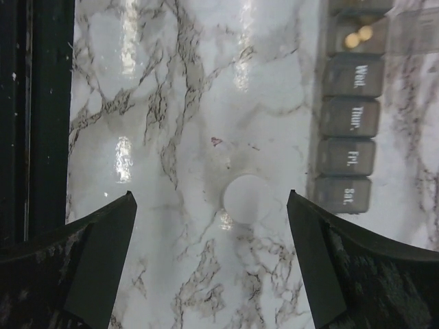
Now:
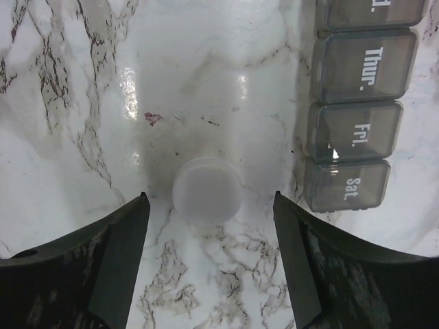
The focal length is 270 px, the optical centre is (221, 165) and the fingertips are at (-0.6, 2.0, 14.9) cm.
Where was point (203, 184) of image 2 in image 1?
[246, 190]
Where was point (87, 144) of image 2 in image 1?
[167, 155]
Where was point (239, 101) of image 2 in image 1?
[273, 135]
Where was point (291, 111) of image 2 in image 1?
[306, 145]
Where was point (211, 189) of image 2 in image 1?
[250, 194]
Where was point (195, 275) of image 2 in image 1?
[225, 274]
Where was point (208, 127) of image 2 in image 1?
[251, 151]
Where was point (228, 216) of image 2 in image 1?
[259, 218]
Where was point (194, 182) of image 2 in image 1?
[238, 190]
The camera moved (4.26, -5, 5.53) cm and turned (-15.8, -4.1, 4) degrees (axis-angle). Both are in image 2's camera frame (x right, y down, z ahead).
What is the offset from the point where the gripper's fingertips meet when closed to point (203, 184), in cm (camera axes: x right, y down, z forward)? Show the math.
Match in image 1: (246, 190)
Lens distortion: small
With the camera's turn undone = (246, 190) rotated by (15.8, 4.1, -4) degrees = (265, 112)
Parallax in y = 112 − 184 = -72 px
Pixels from centre = 112 − 165 = -53 px
Depth = (focal length × move down − pixels from centre × move ahead) / parallax = (270 × (-5) − (-53) × 5.53) / (-72) = (-1350 − (-293.09)) / (-72) = -1056.91 / (-72) = 14.7 cm
Right of the camera = (x − centre x) × depth / focal length = (203 − 221) × 14.7 / 270 = -1.0 cm
Down from the camera = (y − centre y) × depth / focal length = (184 − 165) × 14.7 / 270 = 1.0 cm
From the fingertips = (right, down, depth) − fingertips = (-1.0, 1.0, 14.7) − (-0.6, 2.0, 14.9) = (-0.4, -1.0, -0.2) cm
Would the fingertips close on that exact spot? maybe
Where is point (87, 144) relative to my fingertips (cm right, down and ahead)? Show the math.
Match in image 1: (167, 155)
Lens distortion: small
With the camera's turn undone = (167, 155) rotated by (15.8, 4.1, -4) degrees = (182, 82)
Parallax in x = 182 − 87 = 95 px
Pixels from centre = 182 − 221 = -39 px
Depth = (focal length × move right − pixels from centre × move ahead) / parallax = (270 × 4.26 − (-39) × 5.53) / 95 = (1150.2 − (-215.67)) / 95 = 1365.87 / 95 = 14.4 cm
Right of the camera = (x − centre x) × depth / focal length = (87 − 221) × 14.4 / 270 = -7.1 cm
Down from the camera = (y − centre y) × depth / focal length = (144 − 165) × 14.4 / 270 = -1.1 cm
From the fingertips = (right, down, depth) − fingertips = (-7.1, -1.1, 14.4) − (-0.6, 2.0, 14.9) = (-6.5, -3.1, -0.5) cm
Would the fingertips close on that exact spot? no
